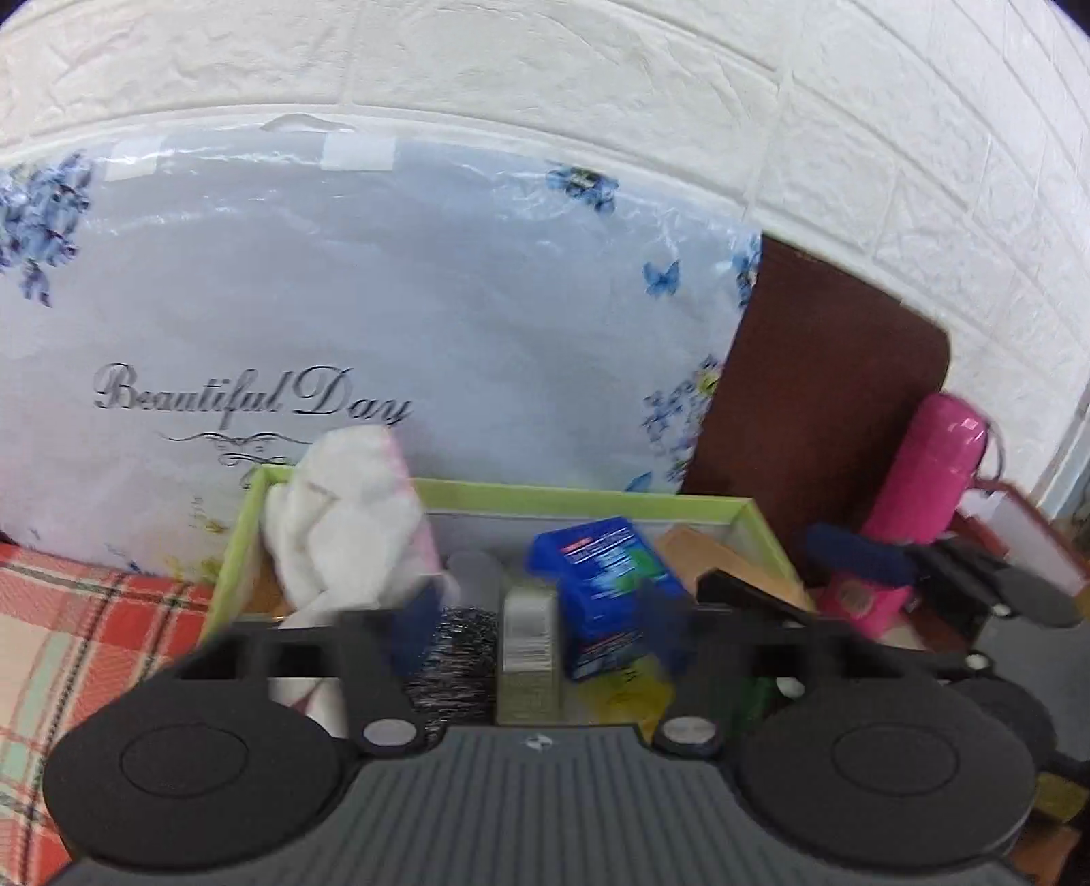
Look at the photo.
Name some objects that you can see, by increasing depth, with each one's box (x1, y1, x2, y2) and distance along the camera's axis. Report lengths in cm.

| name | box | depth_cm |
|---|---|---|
| white cloth | [263, 426, 439, 627] | 17.7 |
| blue box | [527, 517, 687, 680] | 21.0 |
| yellow packet | [575, 656, 673, 742] | 22.6 |
| pink bottle | [820, 393, 988, 639] | 26.2 |
| brown board | [683, 237, 950, 575] | 26.5 |
| green storage box | [204, 465, 798, 636] | 26.7 |

